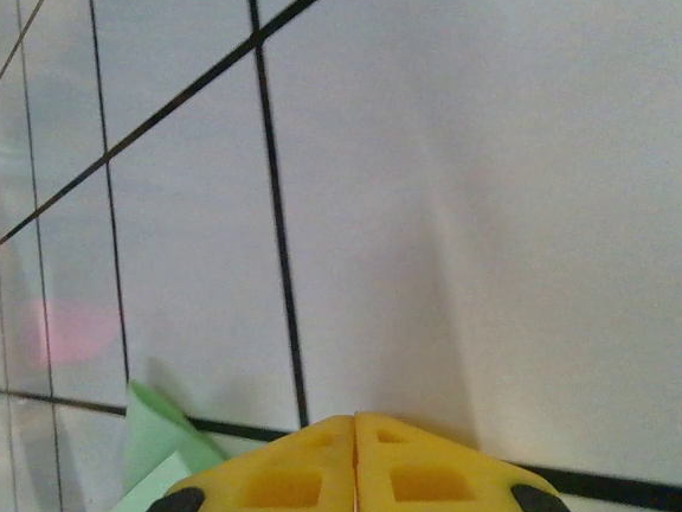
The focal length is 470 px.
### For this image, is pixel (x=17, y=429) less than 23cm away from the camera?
no

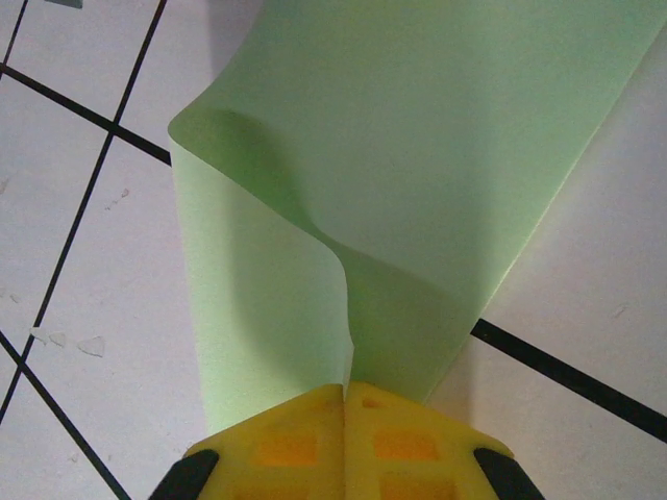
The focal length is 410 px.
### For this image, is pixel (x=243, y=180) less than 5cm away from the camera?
no

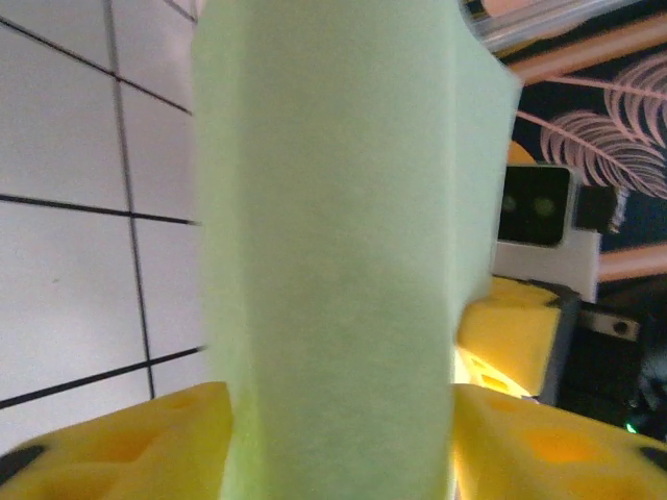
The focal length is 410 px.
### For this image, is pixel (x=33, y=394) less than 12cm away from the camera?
no

